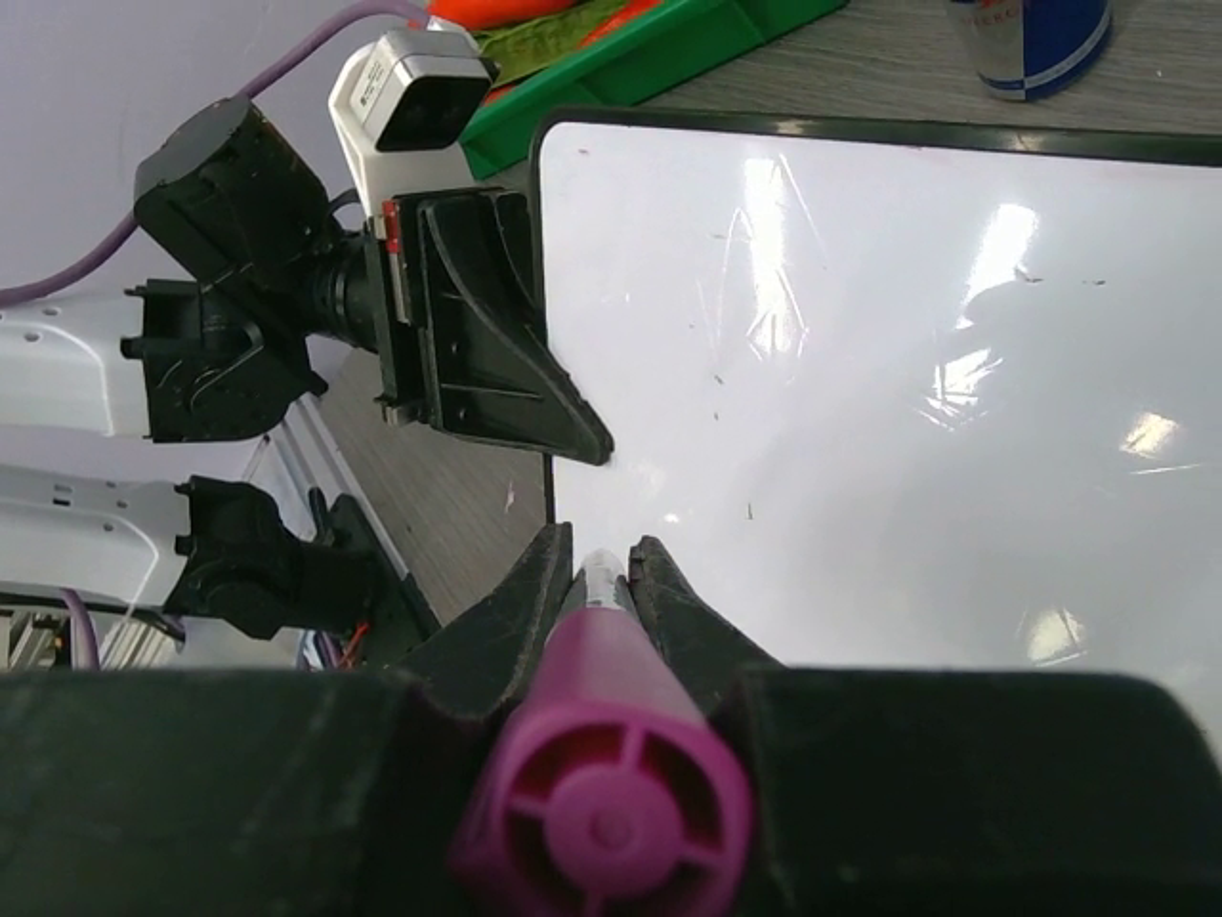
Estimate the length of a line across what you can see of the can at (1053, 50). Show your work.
Physical span ≈ 5.3 cm
Endpoints: (969, 50), (1102, 50)
Span in the image = 1102 - 969 = 133 px
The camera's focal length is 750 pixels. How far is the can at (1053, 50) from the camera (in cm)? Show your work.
Distance = focal length × physical span / span in the image = 750 × 5.3 / 133 = 29.9 cm
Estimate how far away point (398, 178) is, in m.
0.304
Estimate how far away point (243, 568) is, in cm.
46.2
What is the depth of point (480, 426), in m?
0.327
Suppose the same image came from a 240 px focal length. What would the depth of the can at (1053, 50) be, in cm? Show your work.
Distance = focal length × physical span / span in the image = 240 × 5.3 / 133 = 9.6 cm
